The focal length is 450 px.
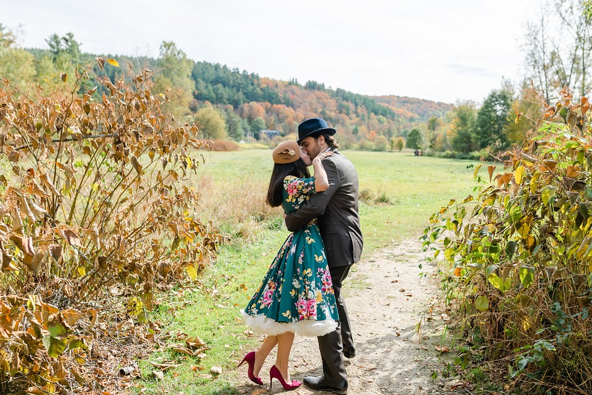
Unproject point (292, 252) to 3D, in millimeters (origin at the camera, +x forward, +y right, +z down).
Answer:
(3727, -25, 453)

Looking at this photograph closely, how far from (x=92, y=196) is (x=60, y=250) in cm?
203

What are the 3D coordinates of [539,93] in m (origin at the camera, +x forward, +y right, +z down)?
(3.65, 1.99, -0.85)

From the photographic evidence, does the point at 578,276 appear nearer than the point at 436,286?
Yes

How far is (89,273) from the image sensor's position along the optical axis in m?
4.38

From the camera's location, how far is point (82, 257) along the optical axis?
4.50 m

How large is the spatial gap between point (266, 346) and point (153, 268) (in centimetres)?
164

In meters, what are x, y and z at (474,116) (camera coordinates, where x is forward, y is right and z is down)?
(58.65, 23.37, -10.55)

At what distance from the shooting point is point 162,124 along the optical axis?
486 centimetres

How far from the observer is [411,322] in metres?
5.45

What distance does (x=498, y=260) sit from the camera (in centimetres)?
375

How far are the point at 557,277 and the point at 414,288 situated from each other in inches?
152

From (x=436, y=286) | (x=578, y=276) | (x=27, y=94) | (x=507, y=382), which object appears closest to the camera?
(x=578, y=276)

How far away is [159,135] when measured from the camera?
4.55 m

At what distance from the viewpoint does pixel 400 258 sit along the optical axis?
28.5 feet

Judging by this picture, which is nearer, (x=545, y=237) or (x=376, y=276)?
(x=545, y=237)

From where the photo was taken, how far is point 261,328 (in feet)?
12.1

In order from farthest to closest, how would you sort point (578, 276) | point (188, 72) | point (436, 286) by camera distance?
point (188, 72)
point (436, 286)
point (578, 276)

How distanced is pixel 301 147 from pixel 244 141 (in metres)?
69.0

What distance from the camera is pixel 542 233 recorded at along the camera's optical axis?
3406mm

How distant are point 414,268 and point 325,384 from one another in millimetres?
4456

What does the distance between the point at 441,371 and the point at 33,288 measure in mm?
3677

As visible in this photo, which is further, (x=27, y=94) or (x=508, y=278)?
(x=27, y=94)
